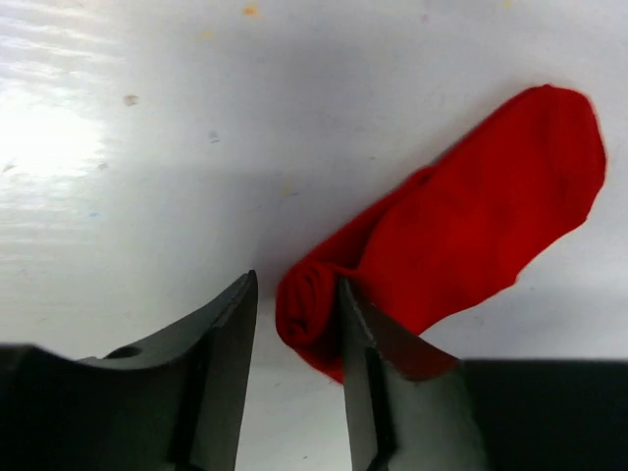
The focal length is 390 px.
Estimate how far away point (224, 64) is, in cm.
11.6
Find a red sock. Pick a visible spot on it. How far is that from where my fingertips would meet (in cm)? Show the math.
Where the fingertips would meet: at (297, 283), depth ≈ 14.9 cm
Red sock: at (447, 240), depth ≈ 16.1 cm
Forward = object depth - fingertip depth = 16.1 - 14.9 = 1.2 cm
Right of the fingertips ≈ 6.3 cm
Down from the fingertips ≈ -1.6 cm
Straight-line distance = √(forward² + right² + down²) = √(1.2² + 6.3² + (-1.6)²) = 6.6 cm
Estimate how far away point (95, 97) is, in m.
0.11
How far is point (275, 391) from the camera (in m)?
0.19
